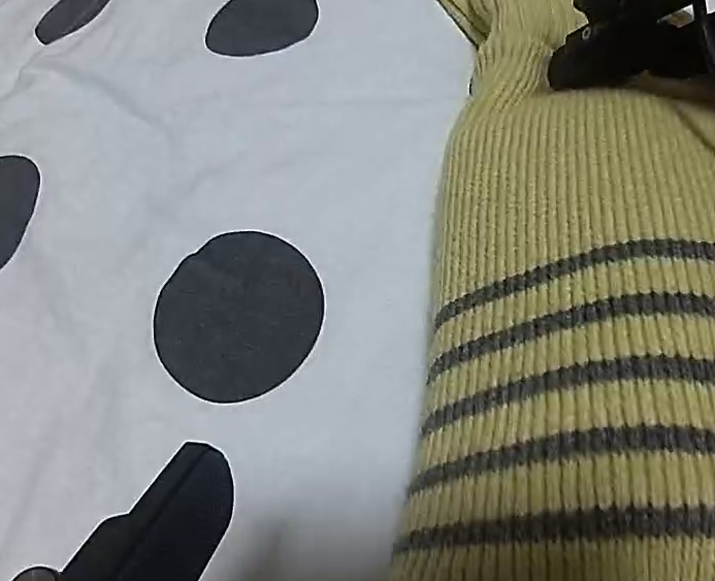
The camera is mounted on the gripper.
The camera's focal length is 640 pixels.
What's the distance between the sweater at 611,313 and the polka-dot bed at 115,148, in cm?
Answer:
around 23.0 cm
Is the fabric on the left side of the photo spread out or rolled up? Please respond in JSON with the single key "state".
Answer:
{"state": "spread out"}
Checking: how far is the polka-dot bed at 115,148 from my camera right now, in cm?
Answer:
around 27.4 cm
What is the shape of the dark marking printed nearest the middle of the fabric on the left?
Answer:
Roughly circular
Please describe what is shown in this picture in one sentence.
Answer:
A ribbed yellow knitted item with dark grey stripes lies on a white fabric with dark grey polka dots, with black gripper parts visible at the edges.
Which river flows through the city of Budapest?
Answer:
The Danube
How much greater is the camera distance to the spot at 185,363 than to the spot at 450,502, in cm?
Answer:
around 7.6 cm
